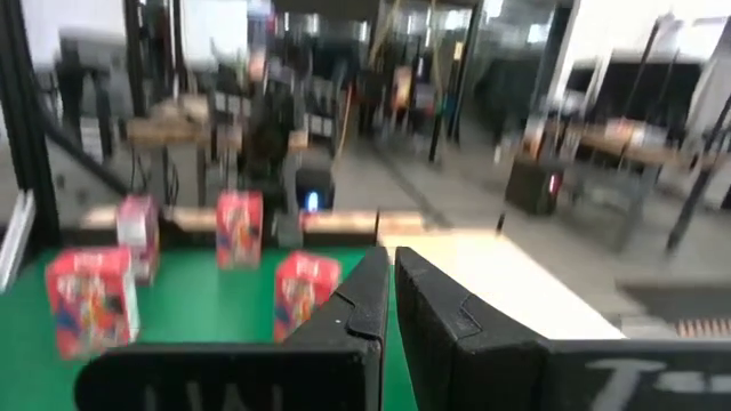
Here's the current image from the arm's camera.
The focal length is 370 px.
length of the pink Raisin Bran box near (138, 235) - 12.6 cm.
